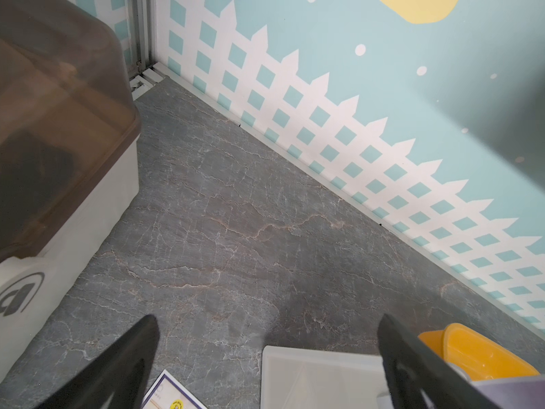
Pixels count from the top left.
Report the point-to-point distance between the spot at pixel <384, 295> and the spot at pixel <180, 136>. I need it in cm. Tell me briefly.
approx 45.5 centimeters
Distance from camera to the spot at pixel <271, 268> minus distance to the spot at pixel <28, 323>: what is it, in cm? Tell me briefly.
by 16.8 centimeters
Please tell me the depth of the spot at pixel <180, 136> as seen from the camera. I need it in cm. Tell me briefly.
About 38.8 centimeters.
